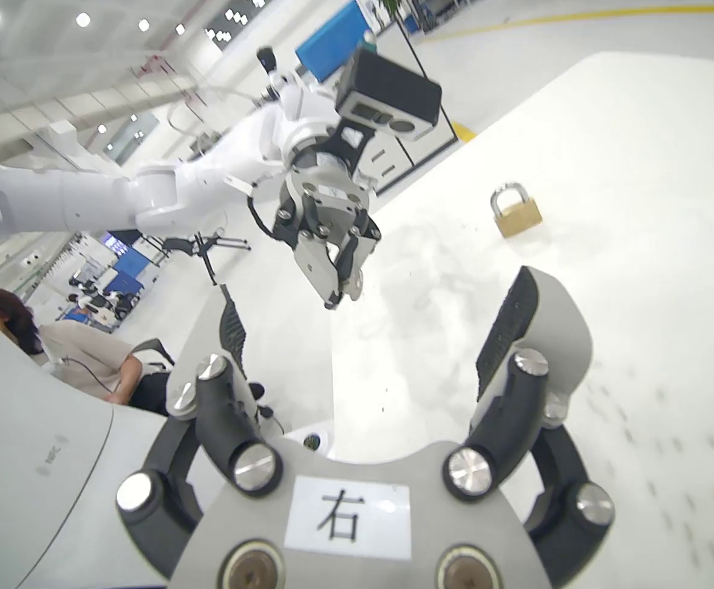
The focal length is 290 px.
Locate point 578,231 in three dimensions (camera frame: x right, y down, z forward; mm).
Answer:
(213, -61, 276)

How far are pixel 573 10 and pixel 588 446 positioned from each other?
3854 millimetres

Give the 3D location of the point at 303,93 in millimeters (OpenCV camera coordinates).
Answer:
(-55, -208, 281)

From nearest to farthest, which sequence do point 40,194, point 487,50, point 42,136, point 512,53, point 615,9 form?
point 40,194, point 615,9, point 512,53, point 487,50, point 42,136

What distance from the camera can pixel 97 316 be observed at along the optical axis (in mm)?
3723

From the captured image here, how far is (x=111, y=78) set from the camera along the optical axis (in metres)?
4.119

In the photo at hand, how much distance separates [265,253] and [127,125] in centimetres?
409.1

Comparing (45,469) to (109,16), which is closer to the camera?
(45,469)

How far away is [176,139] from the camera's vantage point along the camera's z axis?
4845 millimetres

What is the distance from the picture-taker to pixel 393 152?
6.897 ft

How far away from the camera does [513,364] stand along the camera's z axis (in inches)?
3.06

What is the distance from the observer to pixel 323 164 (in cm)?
24.2

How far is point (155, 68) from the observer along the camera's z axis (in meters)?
4.542

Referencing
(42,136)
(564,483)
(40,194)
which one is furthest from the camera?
(42,136)

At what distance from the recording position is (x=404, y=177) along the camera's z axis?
2.193 metres

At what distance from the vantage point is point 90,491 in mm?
266

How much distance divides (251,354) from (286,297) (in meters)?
0.477

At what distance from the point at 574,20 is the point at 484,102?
1.097 metres

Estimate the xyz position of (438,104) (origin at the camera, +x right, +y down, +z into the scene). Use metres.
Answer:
(0.054, -0.125, 0.182)

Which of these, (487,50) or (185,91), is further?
(185,91)

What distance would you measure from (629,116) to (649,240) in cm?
19.9

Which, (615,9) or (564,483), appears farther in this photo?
(615,9)

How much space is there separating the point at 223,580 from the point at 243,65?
21.830 feet
